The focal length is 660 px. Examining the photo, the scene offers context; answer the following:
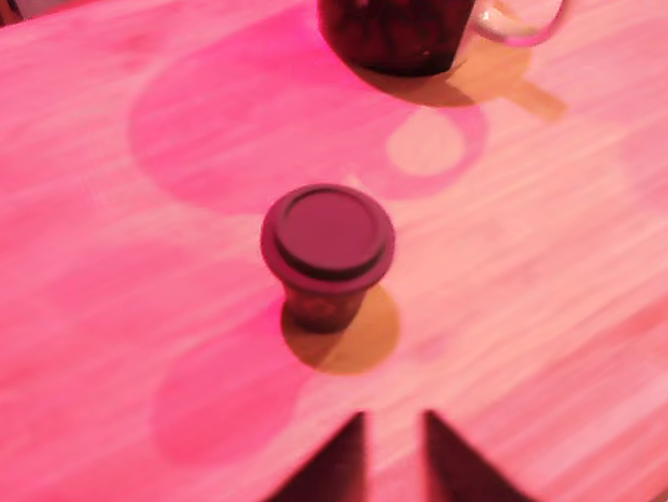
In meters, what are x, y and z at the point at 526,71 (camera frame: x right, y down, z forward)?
(0.080, -0.075, 0.279)

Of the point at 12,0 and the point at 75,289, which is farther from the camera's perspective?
the point at 12,0

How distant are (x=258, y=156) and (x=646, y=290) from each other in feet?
0.470

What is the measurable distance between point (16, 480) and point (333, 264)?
0.101 metres

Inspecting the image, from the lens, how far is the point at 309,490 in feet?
0.305

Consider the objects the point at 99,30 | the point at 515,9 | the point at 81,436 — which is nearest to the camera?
the point at 81,436

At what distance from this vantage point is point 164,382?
194 mm

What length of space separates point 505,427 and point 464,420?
0.012 meters

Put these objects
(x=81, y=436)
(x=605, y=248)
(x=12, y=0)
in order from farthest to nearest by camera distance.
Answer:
1. (x=12, y=0)
2. (x=605, y=248)
3. (x=81, y=436)

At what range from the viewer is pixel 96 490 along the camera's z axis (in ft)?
0.578

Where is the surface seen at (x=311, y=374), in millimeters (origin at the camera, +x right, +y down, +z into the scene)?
(-7, 37, 198)

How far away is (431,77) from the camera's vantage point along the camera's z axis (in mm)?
273

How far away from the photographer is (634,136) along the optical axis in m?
0.262

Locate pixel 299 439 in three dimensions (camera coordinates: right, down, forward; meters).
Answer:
(-0.010, 0.053, 0.187)

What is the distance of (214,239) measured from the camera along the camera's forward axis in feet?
0.728

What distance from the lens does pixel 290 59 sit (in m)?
0.273

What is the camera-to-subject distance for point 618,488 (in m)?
0.184

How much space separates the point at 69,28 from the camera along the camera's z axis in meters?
0.273

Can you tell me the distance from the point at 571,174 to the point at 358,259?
120mm

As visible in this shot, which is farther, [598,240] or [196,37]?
[196,37]

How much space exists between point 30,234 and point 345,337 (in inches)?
4.17

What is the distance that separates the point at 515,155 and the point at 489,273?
0.056 metres

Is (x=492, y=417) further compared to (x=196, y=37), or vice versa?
(x=196, y=37)
